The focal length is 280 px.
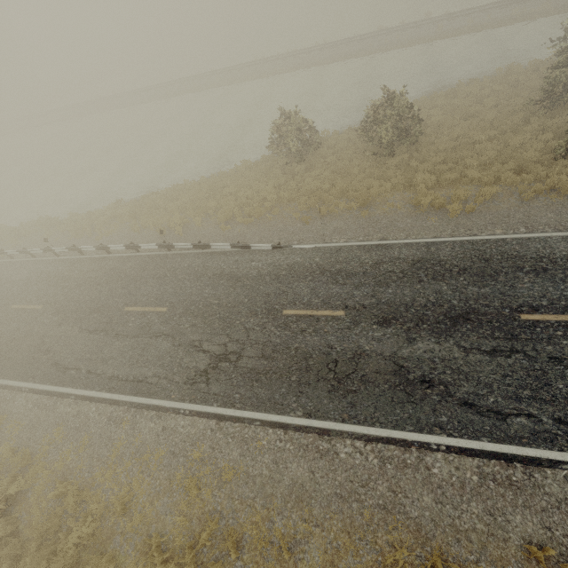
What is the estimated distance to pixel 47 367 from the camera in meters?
11.6

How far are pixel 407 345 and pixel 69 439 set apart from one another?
38.2ft

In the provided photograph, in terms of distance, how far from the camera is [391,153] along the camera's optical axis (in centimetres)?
1569

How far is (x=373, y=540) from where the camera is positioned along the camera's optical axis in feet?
21.0

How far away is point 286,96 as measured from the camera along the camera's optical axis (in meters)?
27.8

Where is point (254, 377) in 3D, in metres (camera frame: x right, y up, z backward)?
(-0.97, -3.06, -9.28)

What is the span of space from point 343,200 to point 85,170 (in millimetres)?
27185

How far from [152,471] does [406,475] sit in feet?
23.3

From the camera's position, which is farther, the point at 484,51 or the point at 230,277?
the point at 484,51

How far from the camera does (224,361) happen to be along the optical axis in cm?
988

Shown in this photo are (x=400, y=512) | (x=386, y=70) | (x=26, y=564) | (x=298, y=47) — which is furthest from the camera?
(x=298, y=47)

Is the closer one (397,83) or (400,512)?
(400,512)

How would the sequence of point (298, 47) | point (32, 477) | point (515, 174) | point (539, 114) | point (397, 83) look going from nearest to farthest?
point (32, 477)
point (515, 174)
point (539, 114)
point (397, 83)
point (298, 47)

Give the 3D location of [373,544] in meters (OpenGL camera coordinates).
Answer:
(2.00, -5.83, -6.36)

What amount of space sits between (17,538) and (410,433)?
11.6m

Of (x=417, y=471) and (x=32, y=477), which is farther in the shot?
(x=32, y=477)

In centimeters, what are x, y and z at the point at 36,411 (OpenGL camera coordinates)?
(-929, -479, -1068)

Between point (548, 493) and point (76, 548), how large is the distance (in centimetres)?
1182

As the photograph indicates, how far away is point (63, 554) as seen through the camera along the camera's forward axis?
290 inches

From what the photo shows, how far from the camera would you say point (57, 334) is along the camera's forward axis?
12.7 m

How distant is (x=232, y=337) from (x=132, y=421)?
13.9 ft

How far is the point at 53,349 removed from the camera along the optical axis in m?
12.2
